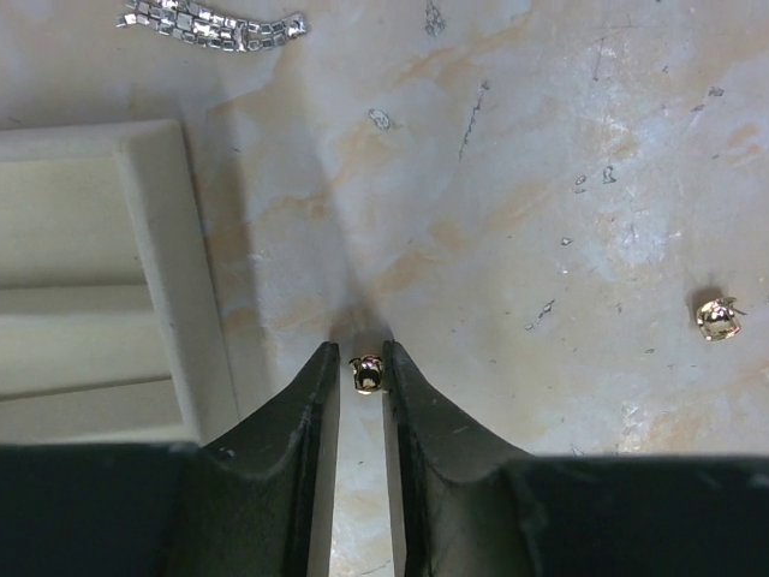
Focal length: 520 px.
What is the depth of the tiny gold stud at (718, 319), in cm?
13.6
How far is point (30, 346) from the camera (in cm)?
15.5
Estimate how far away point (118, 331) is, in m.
0.153
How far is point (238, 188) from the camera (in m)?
0.134
